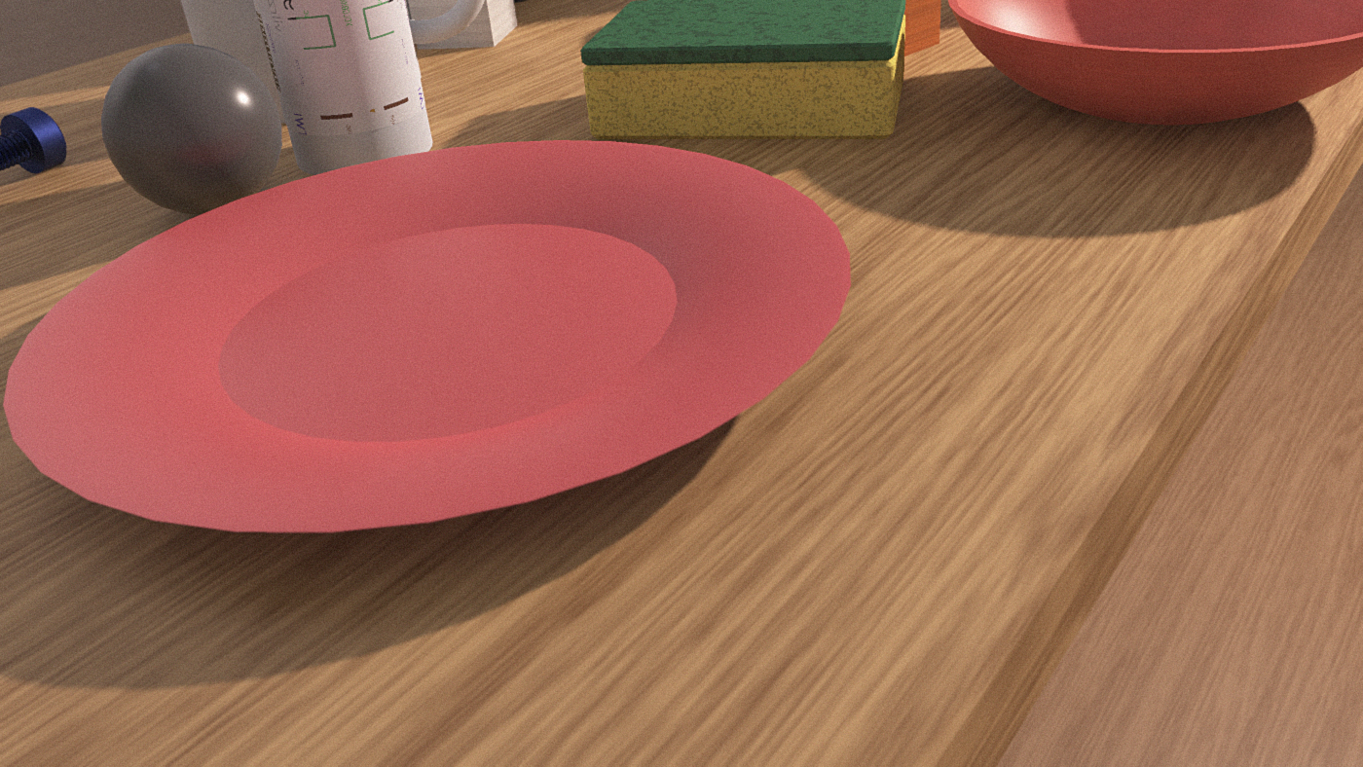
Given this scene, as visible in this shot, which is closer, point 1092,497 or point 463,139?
point 1092,497

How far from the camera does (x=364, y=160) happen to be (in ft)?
1.307

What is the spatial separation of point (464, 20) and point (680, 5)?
106mm

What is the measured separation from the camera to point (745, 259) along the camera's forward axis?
0.292m

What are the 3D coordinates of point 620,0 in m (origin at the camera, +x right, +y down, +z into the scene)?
(-0.032, -0.201, 0.601)

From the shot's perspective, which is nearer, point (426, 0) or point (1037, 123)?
point (1037, 123)

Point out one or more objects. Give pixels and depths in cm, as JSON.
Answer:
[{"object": "plate", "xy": [427, 336], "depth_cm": 28.4}, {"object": "ball", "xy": [191, 127], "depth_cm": 34.6}]

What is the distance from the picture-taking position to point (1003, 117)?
1.310 ft

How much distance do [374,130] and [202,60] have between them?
6.1cm

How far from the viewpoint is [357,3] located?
375mm

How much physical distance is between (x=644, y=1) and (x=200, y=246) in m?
0.207

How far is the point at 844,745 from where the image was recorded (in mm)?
170

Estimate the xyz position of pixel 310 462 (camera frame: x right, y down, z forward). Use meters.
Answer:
(-0.074, 0.016, 0.228)

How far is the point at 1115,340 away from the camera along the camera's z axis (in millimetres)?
264

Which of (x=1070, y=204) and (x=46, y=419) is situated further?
(x=1070, y=204)

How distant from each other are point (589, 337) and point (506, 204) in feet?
0.288

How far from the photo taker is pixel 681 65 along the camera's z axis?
392mm

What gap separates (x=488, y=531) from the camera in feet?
0.725
